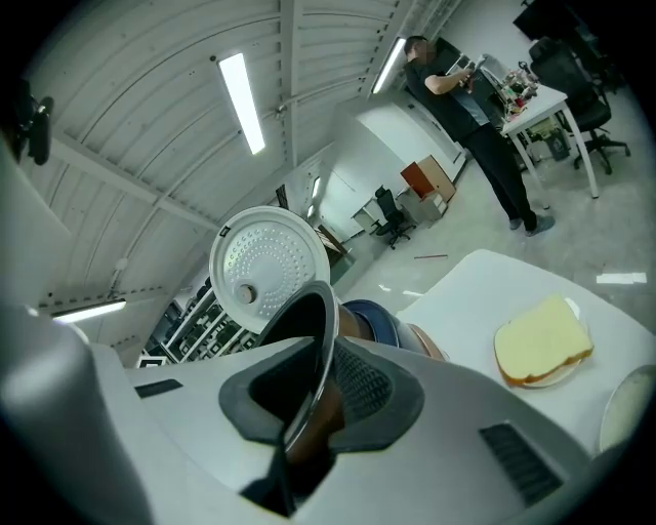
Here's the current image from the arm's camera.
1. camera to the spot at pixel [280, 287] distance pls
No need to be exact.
0.3 meters
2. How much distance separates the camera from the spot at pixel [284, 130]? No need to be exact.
2.1 meters
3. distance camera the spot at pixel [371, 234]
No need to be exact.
4.2 meters
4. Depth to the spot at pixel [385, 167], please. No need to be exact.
2.7 meters
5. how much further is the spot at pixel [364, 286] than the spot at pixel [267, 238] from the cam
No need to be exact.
2.4 meters
